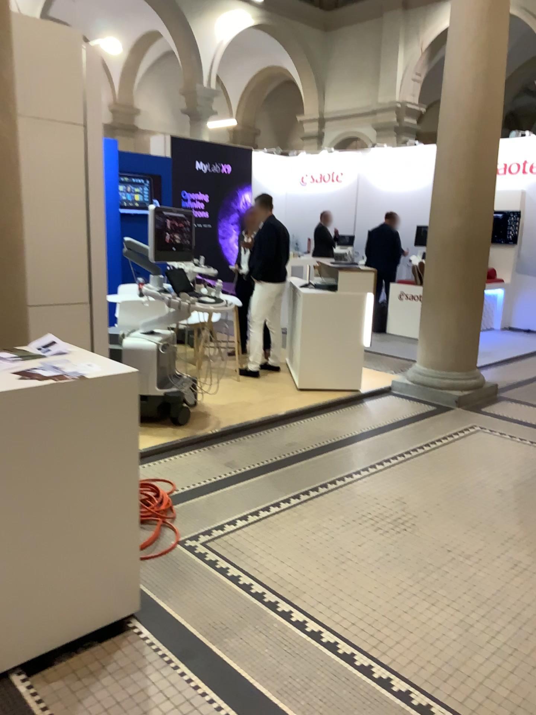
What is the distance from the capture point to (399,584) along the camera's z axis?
2.60 metres

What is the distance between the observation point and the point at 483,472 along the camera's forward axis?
12.6 feet

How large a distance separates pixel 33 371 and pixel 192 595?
114 cm

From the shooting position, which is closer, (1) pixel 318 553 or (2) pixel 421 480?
(1) pixel 318 553

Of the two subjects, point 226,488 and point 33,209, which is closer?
point 33,209

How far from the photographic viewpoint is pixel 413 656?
2.16 meters

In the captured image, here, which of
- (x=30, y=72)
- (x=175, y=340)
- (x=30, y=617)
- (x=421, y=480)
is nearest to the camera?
(x=30, y=617)

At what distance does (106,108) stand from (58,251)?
0.90m

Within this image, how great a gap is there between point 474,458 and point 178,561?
2.28m

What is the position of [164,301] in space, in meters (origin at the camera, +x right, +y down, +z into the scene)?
(-0.78, -0.40, 4.44)

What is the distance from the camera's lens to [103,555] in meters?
2.18

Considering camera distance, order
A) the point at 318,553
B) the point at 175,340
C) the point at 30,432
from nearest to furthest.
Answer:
the point at 30,432
the point at 318,553
the point at 175,340

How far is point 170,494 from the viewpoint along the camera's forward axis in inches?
133

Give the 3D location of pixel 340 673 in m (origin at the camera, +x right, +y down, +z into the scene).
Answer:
(0.25, 1.10, 2.07)

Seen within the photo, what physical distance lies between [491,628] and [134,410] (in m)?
1.63

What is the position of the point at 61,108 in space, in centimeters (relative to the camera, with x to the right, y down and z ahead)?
(-111, -132, 319)

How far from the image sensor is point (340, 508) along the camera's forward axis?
3291mm

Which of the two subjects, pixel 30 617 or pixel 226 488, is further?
pixel 226 488

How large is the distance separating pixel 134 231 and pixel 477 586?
2981mm

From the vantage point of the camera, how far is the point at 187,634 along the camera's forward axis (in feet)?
7.32

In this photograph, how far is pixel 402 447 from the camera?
4.24 meters

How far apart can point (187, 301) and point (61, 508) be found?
2708 mm

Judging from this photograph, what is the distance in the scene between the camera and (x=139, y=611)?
7.70ft
